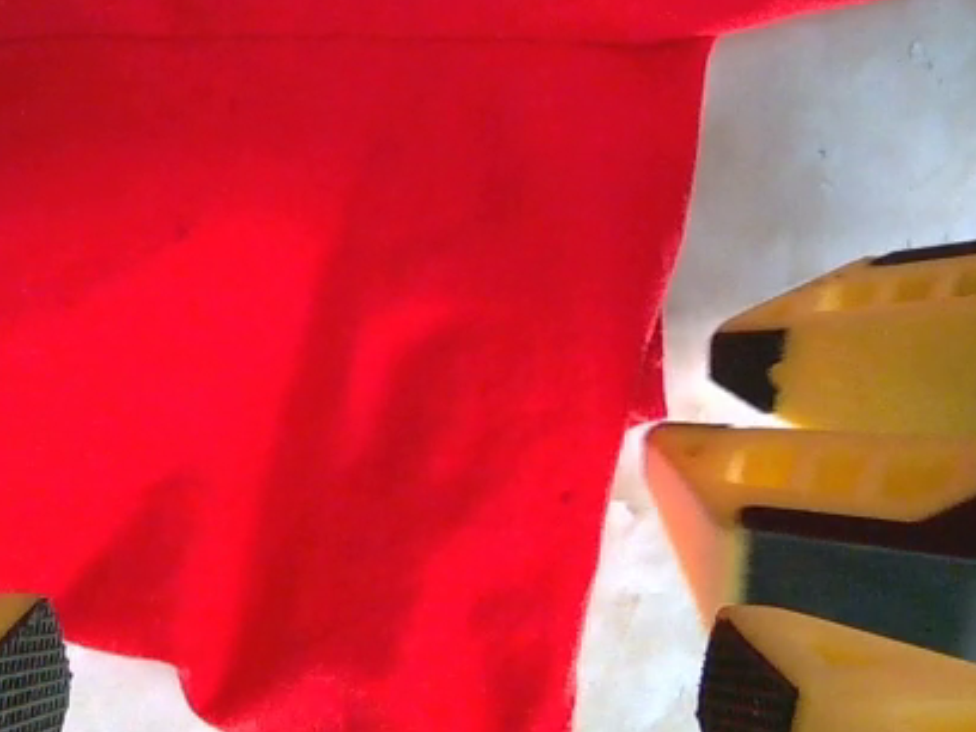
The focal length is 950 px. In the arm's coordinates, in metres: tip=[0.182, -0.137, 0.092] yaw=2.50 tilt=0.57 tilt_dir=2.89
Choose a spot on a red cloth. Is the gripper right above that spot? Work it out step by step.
Red cloth: pixel (226, 324)
Spot straight below the gripper: (144, 405)
Gap right in the image ≈ 0.015 m
Gap up in the image ≈ 0.014 m
Image right, in the arm's axes = (cos(yaw), sin(yaw)) = (cos(2.50), sin(2.50)) = (-0.801, 0.598)
Image up, in the arm's axes = (-sin(yaw), cos(yaw)) = (-0.598, -0.801)
Move = gap right × image right + gap up × image up = 0.015 × (-0.801, 0.598) + 0.014 × (-0.598, -0.801) = (-0.020, -0.002) m
Goal = tip + move = (0.182, -0.137) + (-0.020, -0.002) = (0.162, -0.139) m
Length of the move = √((-0.020)² + (-0.002)²) = 0.02010 m
Lined up (within 0.02 m)? 0.02010 ≥ 0.02, so no
